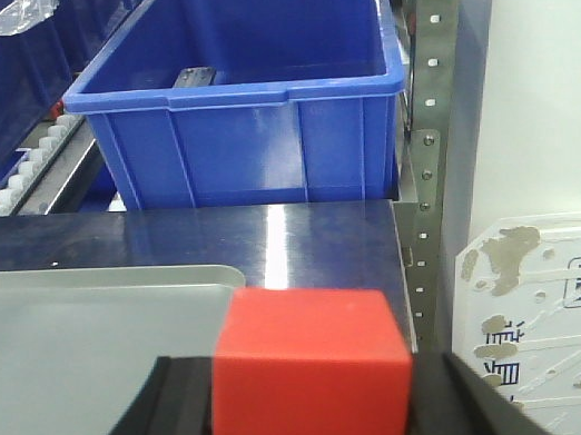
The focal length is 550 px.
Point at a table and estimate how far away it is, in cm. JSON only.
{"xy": [316, 234], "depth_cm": 56.0}
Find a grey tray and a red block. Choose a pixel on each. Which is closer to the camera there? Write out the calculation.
Grey tray: at (60, 362), depth ~ 42.4 cm
Red block: at (309, 389), depth ~ 8.7 cm
Comparison: 8.7 < 42.4
Closer to the camera: red block
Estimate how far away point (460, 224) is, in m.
0.870
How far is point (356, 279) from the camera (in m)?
0.491
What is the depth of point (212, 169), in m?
0.612
